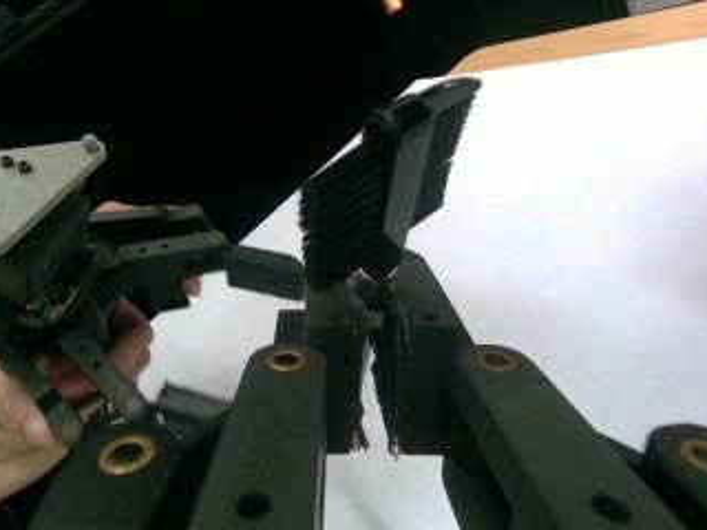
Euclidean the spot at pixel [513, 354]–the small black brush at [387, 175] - 3.4 centimeters
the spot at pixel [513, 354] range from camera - 7.7 centimeters
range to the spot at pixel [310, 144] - 123.8 centimeters
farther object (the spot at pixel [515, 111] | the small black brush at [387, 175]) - the spot at pixel [515, 111]
